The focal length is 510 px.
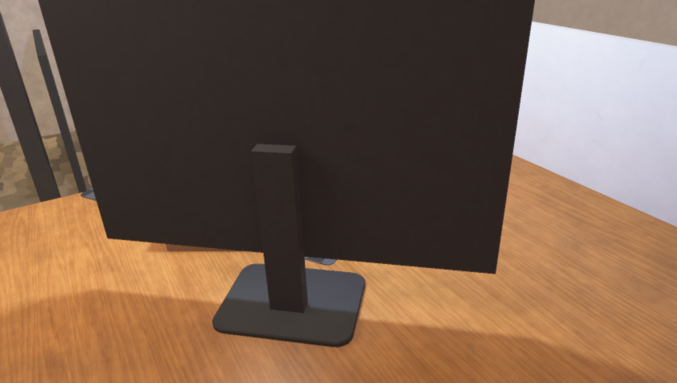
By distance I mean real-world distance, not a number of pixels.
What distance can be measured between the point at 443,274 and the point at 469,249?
18.2cm

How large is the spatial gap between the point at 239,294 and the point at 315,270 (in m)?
0.136

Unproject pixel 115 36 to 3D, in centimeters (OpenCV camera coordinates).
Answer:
(-29.0, -20.2, 65.8)

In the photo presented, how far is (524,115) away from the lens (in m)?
1.245

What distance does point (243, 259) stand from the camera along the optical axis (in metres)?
0.933

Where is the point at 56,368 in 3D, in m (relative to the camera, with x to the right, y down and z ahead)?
(-0.398, 0.249, 0.715)

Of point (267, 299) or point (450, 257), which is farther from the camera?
point (267, 299)

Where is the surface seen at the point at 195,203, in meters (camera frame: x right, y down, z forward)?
(-0.213, 0.017, 0.759)

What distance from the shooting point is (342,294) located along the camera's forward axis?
2.701ft

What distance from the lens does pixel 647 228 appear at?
98.4 cm

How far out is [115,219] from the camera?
0.805 meters

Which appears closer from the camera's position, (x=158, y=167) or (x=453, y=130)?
(x=453, y=130)

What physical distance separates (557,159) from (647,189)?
21.4 centimetres

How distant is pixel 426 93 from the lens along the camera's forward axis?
61.4 cm

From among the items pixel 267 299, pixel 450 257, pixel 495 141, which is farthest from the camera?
pixel 267 299

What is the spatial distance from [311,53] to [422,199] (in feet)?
0.786

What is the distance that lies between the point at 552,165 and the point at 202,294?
0.854 m

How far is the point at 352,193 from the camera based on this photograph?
69.9 centimetres

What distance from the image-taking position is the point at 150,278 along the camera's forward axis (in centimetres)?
89.0

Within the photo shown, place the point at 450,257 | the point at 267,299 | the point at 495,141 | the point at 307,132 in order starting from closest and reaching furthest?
the point at 495,141, the point at 307,132, the point at 450,257, the point at 267,299

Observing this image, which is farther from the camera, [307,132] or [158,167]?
[158,167]

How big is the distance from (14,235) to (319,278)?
0.650 metres

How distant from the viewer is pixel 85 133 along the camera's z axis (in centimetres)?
73.9
